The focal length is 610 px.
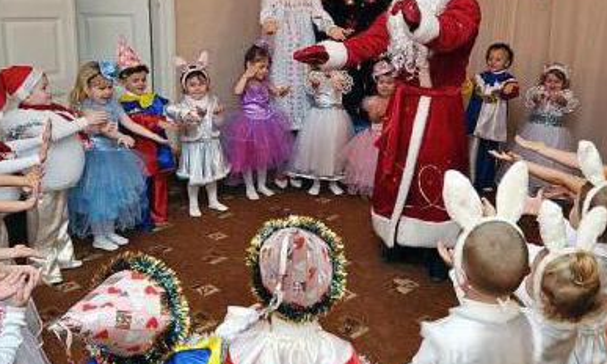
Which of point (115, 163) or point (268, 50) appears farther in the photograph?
point (268, 50)

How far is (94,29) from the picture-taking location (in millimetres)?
5259

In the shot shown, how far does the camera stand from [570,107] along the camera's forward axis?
4735 mm

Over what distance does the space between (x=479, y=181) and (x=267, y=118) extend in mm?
1904

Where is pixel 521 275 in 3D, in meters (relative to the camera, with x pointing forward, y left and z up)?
(1.57, -0.55, -0.23)

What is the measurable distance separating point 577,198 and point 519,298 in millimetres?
476

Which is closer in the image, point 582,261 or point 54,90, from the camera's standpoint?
point 582,261

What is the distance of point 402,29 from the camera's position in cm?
334

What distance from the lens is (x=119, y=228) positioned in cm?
417

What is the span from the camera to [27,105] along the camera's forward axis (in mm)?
3248

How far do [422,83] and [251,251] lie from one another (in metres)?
2.14

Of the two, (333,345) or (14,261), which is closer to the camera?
(333,345)

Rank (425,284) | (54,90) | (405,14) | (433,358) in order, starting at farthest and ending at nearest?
(54,90)
(425,284)
(405,14)
(433,358)

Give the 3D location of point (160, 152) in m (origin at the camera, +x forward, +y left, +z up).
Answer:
(4.28, 0.99, 0.21)

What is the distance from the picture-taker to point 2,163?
2.77 meters

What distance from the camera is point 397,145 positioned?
353 cm

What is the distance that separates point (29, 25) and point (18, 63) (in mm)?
289

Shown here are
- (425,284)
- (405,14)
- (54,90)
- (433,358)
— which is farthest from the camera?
(54,90)

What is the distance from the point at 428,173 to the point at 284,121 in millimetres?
1699

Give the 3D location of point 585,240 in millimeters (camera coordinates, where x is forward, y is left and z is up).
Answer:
(1783, -819, -168)

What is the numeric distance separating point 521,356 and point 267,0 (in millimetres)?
4009

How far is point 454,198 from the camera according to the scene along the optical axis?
66.4 inches

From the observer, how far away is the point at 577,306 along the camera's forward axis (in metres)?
1.68
